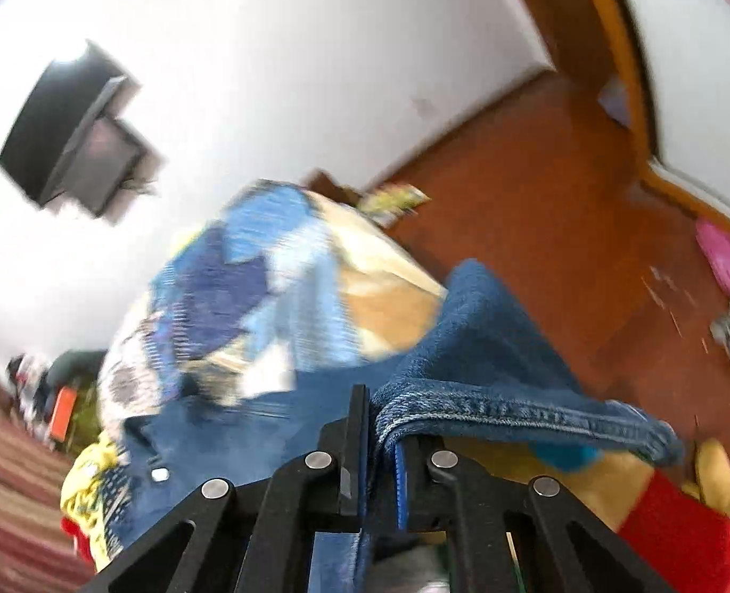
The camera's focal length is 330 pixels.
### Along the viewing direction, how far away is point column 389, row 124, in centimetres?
139.9 cm

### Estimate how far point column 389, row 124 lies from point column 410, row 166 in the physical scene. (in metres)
0.247 m

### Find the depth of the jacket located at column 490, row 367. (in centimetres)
12.7 cm

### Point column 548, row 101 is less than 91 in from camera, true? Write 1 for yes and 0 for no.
1

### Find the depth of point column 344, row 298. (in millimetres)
352 mm

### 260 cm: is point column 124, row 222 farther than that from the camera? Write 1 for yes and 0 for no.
0

